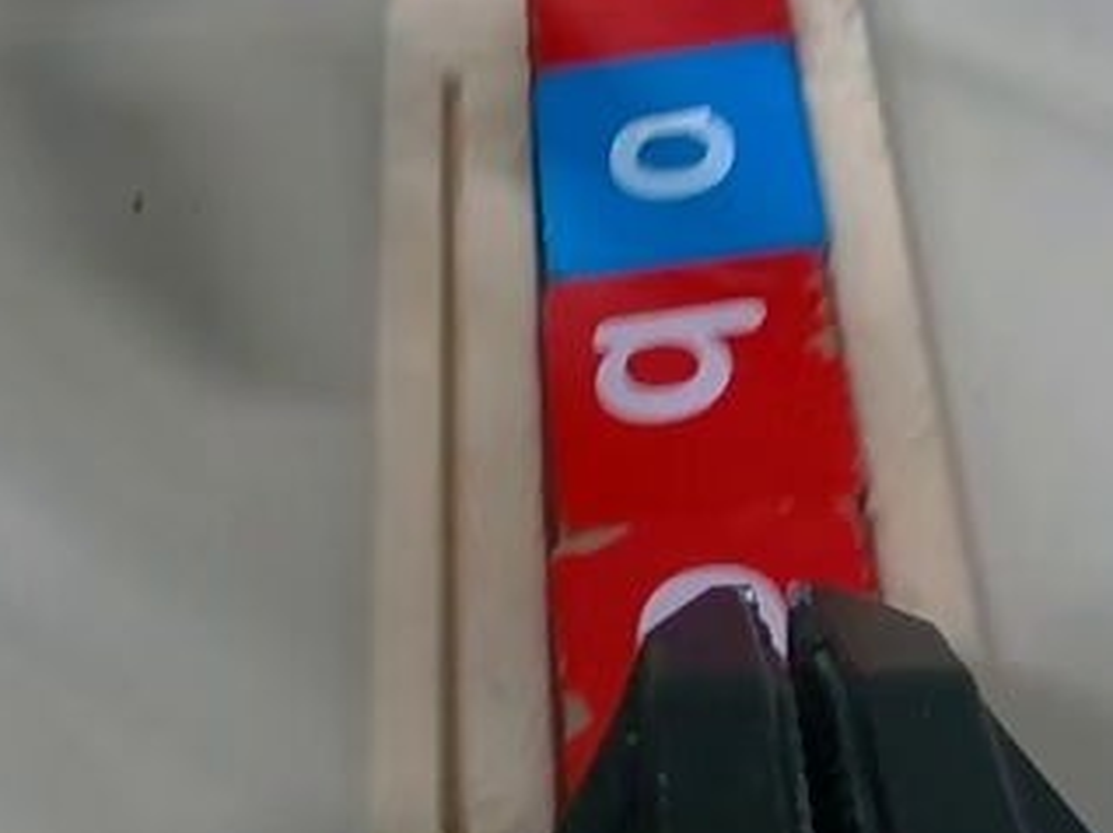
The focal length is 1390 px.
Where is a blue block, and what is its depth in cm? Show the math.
Position in the image: (673, 159)
Edges: (538, 174), (810, 143)
Apparent span = √((810 - 538)² + (174 - 143)²) = 274 px
Physical span ≈ 3.1 cm
Depth = focal length × physical span / apparent span = 1390 × 3.1 / 274 = 15.7 cm
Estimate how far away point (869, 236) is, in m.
0.16
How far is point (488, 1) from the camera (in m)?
0.19
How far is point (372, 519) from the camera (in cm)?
15.3
